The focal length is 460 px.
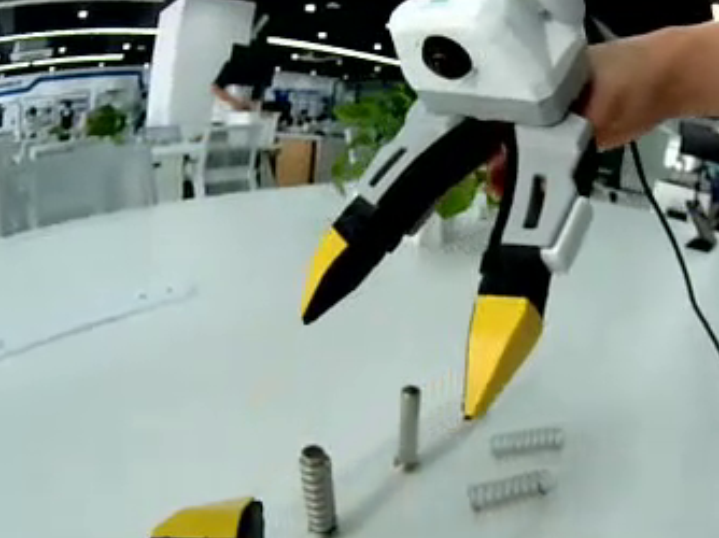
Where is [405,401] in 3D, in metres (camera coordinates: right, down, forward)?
(0.024, 0.074, 0.247)

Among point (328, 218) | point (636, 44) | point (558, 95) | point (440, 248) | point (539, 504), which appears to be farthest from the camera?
point (328, 218)

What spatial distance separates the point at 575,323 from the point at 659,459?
24.8cm

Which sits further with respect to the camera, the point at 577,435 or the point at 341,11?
the point at 341,11

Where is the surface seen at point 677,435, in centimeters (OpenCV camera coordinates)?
(24.2, 13.1, 27.4)

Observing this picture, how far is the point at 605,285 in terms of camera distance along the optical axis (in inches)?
24.62

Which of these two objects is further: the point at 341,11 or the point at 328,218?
the point at 341,11

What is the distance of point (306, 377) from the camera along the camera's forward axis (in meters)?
0.367

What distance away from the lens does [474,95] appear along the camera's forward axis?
0.183 meters

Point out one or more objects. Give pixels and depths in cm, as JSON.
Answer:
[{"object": "bare upright metal pin", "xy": [407, 427], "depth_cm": 25.2}]

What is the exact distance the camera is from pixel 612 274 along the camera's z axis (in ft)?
2.252

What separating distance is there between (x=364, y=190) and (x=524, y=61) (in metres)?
0.105

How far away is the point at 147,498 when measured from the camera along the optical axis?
9.00 inches

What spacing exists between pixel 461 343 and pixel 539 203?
0.283m

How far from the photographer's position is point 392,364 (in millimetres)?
389

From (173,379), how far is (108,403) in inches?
2.45

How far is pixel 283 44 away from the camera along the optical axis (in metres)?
6.034

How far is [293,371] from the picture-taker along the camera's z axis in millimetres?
375
